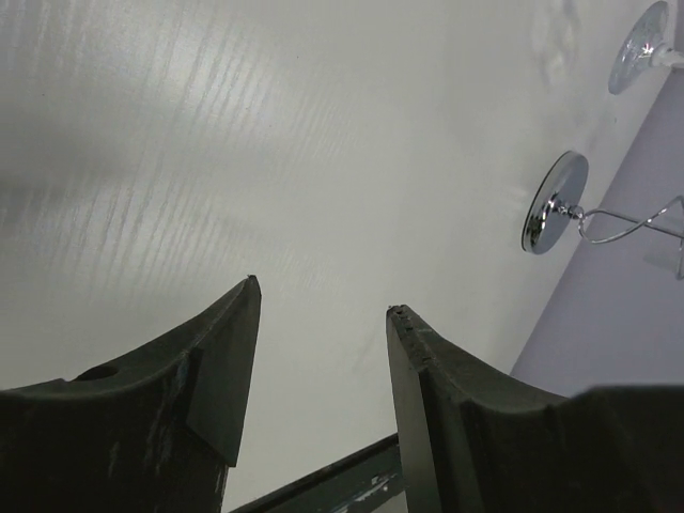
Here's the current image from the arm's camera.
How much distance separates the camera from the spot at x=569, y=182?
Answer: ~53.5 centimetres
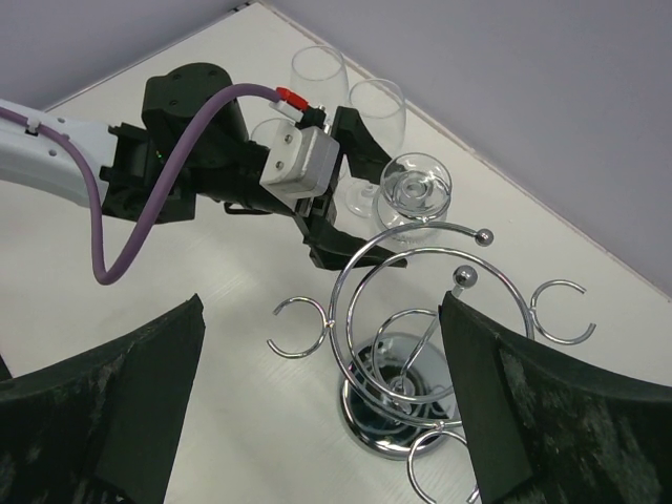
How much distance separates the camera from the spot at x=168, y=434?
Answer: ~11.7 centimetres
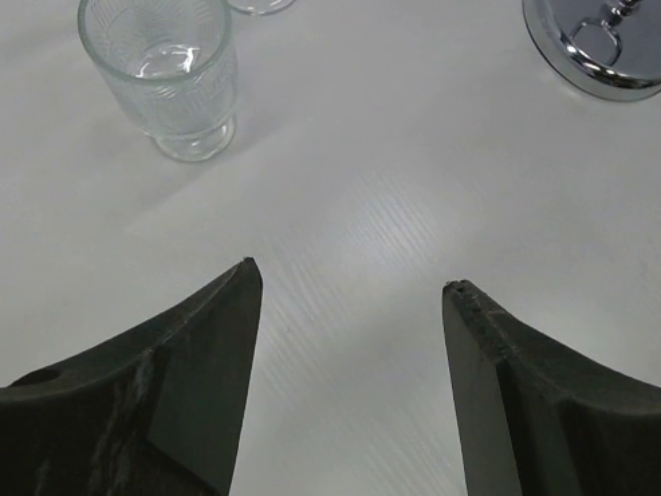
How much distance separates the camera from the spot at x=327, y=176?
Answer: ~35.4 centimetres
